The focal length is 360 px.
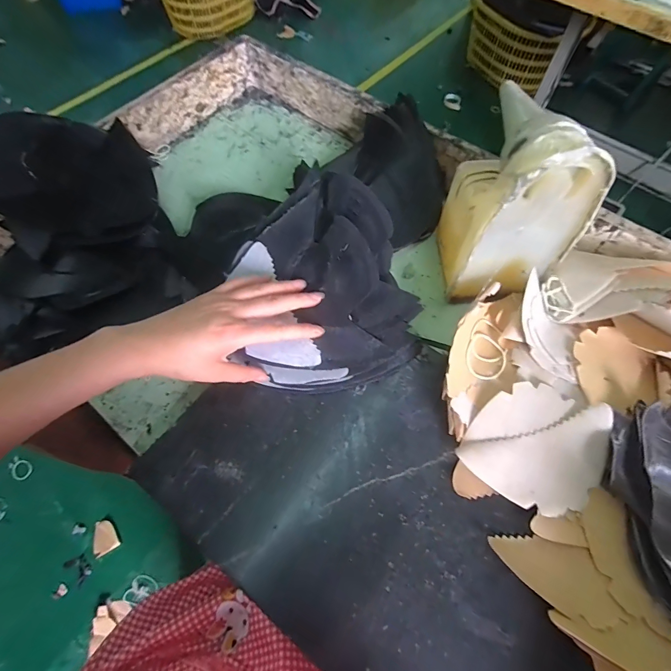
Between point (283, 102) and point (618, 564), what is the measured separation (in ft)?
2.471

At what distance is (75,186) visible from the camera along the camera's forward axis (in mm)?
456

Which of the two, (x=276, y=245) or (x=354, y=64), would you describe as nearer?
(x=276, y=245)

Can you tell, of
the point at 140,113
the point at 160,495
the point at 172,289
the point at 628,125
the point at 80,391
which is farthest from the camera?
the point at 628,125

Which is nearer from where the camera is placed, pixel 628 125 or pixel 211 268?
pixel 211 268

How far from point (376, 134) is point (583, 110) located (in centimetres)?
199.1

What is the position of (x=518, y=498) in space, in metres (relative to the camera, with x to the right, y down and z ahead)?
(0.165, 0.146, 0.328)

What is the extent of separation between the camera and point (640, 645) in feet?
0.904

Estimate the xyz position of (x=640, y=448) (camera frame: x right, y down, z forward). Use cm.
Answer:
(27.2, 10.1, 32.5)

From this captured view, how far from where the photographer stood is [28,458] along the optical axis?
1.077 meters

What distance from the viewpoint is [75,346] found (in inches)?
11.63

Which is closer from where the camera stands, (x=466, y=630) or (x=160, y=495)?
(x=466, y=630)

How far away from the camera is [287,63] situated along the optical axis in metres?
0.569

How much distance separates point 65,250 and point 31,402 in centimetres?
23.6

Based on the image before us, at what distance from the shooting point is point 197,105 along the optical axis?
0.590 meters

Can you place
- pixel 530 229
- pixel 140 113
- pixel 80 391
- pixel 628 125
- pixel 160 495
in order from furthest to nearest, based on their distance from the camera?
1. pixel 628 125
2. pixel 140 113
3. pixel 530 229
4. pixel 160 495
5. pixel 80 391

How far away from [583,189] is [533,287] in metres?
0.112

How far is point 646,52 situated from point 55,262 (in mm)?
2752

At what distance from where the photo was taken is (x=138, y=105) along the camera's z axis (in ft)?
1.708

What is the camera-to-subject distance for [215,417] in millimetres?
379

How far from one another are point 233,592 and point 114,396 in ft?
0.823

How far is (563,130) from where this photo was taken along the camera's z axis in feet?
0.993

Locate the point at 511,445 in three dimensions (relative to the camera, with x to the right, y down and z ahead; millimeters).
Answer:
(169, 106, 349)
